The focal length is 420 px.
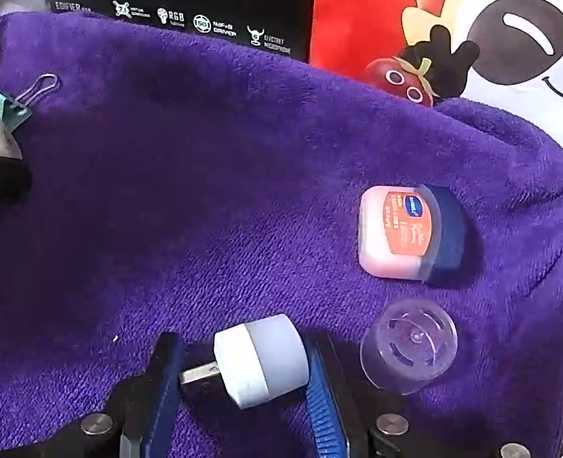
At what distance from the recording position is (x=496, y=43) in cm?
13.0

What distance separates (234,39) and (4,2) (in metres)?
0.20

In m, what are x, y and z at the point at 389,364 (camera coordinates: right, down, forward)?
(0.031, 0.038, 0.110)

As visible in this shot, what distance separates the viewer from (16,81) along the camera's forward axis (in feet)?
0.65

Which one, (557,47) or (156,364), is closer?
(156,364)

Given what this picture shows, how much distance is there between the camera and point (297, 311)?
0.442 ft

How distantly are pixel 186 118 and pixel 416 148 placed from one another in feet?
0.33

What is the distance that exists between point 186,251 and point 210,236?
1.1 centimetres

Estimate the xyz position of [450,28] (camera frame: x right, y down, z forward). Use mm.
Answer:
(66, -76, 137)

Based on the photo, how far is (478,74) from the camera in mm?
142

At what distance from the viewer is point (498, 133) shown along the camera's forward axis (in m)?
0.14

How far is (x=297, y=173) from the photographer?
6.54 inches

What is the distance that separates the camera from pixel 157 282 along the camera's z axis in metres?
0.14

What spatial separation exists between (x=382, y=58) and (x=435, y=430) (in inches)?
5.60

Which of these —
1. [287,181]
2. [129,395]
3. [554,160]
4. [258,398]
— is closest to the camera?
[129,395]

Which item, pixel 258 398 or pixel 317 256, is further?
pixel 317 256

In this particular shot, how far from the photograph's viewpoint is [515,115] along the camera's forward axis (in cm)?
14.0

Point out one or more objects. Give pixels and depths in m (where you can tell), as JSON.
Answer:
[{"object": "pink lip-balm jar", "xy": [410, 236], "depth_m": 0.131}, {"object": "clear round cap", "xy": [410, 345]}, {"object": "small white USB lamp", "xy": [260, 368], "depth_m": 0.101}]
